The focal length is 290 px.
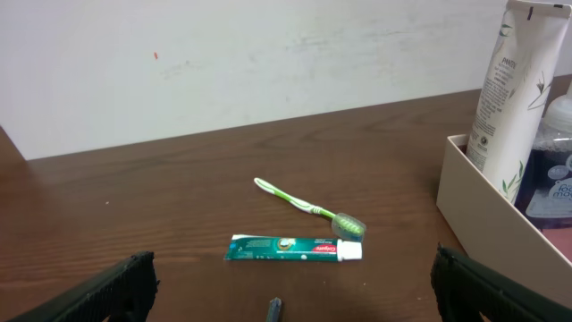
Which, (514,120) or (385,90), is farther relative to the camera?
(385,90)

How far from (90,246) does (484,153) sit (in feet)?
1.482

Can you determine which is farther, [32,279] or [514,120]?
[32,279]

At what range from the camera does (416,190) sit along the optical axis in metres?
0.370

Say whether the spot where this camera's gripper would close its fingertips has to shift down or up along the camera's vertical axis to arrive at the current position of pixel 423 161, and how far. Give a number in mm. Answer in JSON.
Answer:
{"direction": "up", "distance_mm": 34}

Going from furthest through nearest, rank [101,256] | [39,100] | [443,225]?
[39,100], [101,256], [443,225]

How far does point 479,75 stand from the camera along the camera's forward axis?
1.967 feet

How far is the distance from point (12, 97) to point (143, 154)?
272 mm

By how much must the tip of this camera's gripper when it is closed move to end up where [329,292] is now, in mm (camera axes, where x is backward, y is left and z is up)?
(-172, -39, -87)

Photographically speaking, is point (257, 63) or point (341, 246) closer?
point (341, 246)

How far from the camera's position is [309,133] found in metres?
0.547

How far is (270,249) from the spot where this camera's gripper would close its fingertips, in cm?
21.8

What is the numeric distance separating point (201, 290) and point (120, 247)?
141 mm

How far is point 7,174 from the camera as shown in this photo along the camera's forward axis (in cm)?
58.3

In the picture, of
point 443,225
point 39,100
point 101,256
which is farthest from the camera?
point 39,100

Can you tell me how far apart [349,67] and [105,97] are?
48.6 centimetres

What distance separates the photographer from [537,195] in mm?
270

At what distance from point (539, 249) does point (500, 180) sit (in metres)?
0.079

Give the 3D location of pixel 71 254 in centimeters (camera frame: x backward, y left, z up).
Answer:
(-35.8, 27.0, -11.6)

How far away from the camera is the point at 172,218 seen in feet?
1.282

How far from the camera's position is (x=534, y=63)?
19.8 centimetres

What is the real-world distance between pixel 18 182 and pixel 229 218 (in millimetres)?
475

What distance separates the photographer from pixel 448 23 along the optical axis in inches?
21.29

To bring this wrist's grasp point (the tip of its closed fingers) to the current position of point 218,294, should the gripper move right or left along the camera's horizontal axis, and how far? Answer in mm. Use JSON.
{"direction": "left", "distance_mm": 67}

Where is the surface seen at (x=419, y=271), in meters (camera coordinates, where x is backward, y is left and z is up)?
(-0.273, -0.124, -0.104)

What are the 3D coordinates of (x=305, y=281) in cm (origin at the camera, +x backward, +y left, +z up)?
(-28.1, -1.6, -11.6)

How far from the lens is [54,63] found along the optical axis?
20.89 inches
